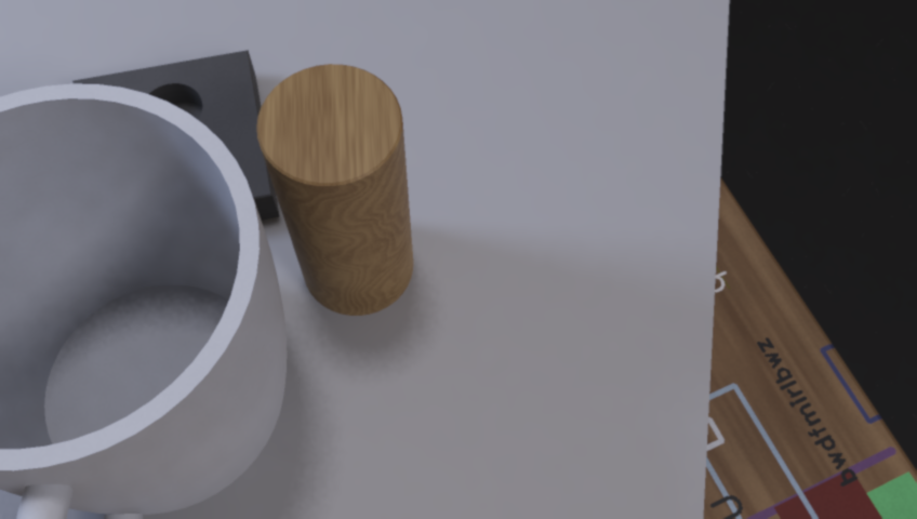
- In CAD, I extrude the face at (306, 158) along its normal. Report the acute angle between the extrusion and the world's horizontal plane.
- 90°
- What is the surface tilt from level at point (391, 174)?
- 90°
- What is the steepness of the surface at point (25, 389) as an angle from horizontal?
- 79°
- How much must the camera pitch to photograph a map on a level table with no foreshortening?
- 26°
